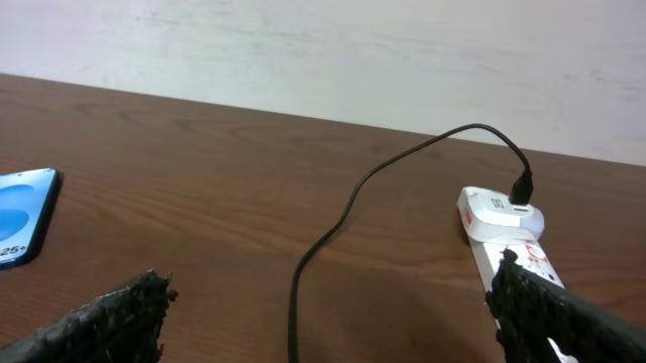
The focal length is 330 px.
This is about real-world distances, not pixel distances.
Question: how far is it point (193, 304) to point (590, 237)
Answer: 0.432 meters

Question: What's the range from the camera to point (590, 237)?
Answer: 0.375 meters

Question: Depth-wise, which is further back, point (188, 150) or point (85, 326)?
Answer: point (188, 150)

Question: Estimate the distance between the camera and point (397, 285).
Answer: 0.298 meters

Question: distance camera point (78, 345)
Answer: 0.063 meters

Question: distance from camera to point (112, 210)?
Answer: 0.359 meters

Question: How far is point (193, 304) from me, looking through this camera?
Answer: 0.269 meters

